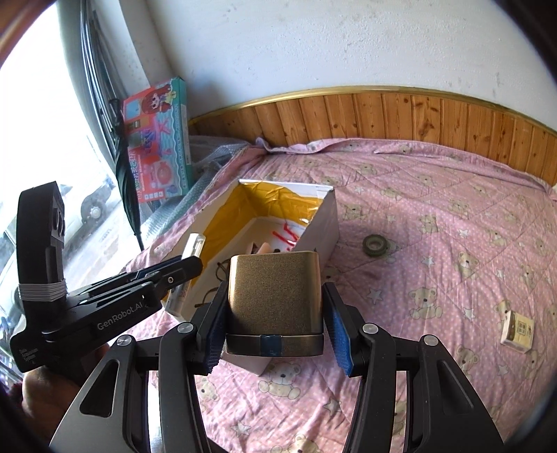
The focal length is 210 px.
> Can you measure the box at x=323, y=223 to the surface at x=263, y=76?
approx. 0.598 metres
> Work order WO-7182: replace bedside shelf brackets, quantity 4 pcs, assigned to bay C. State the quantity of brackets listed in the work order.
The work order lists 4 pcs.
> Kindly provide the distance between the gold rectangular case at x=274, y=299 and the dark tape roll at x=374, y=245.
approx. 0.334 metres
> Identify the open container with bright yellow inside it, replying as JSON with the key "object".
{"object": "box"}
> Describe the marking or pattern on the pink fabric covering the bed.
small printed figures and flowers
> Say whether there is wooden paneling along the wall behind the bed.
Yes, there is.
